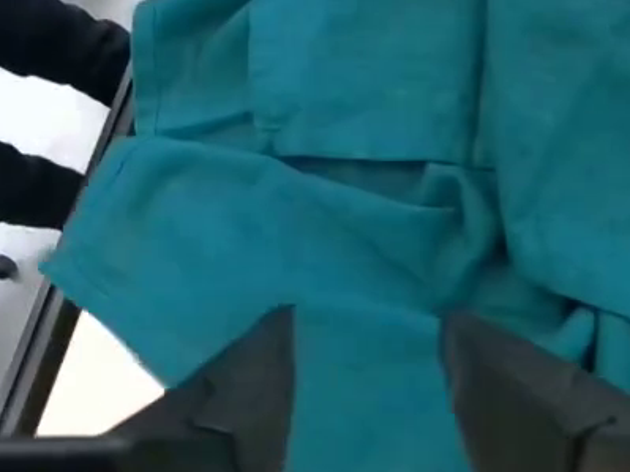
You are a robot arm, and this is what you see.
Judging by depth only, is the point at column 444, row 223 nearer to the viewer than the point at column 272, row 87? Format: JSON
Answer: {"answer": true}
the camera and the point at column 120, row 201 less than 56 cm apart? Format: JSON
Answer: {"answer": true}
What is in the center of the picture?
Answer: It is a rumpled teal piece of fabric that looks like a shirt.
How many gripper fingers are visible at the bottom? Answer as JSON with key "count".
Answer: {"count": 2}
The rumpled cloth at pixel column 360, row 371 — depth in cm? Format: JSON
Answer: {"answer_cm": 19.0}
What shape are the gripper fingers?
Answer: They are wedge-shaped, getting narrower toward their tips.
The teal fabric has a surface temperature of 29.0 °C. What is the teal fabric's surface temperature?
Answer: 29.0 °C
